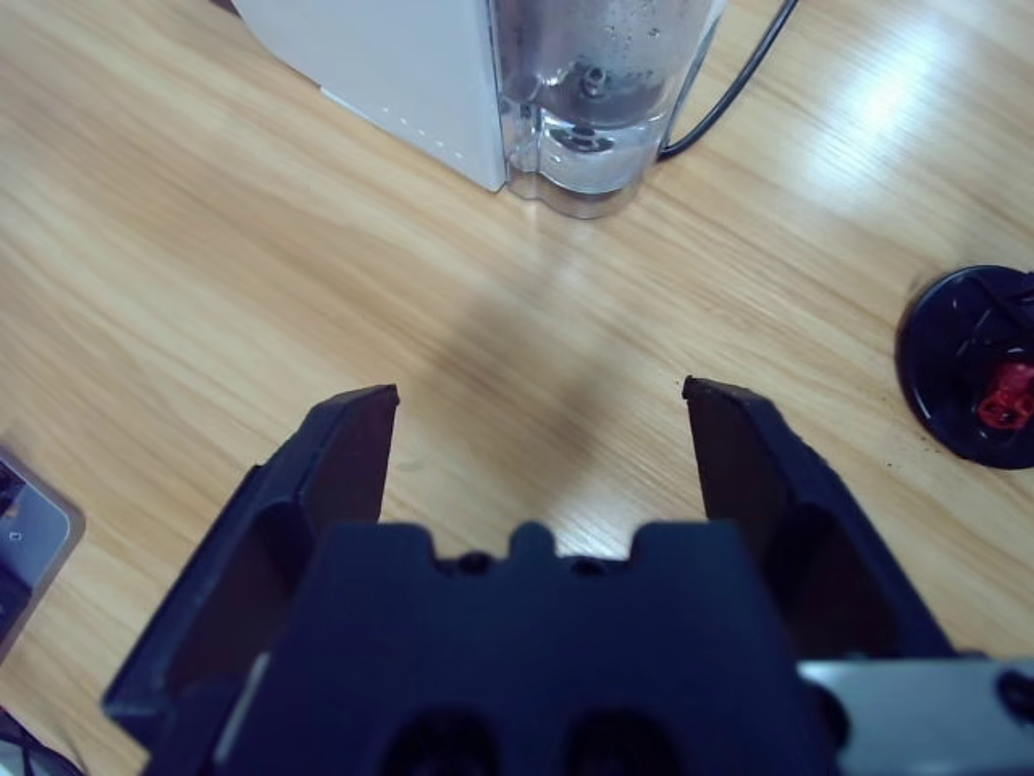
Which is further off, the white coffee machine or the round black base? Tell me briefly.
The round black base.
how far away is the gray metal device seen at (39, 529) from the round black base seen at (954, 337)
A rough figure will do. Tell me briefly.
19 in
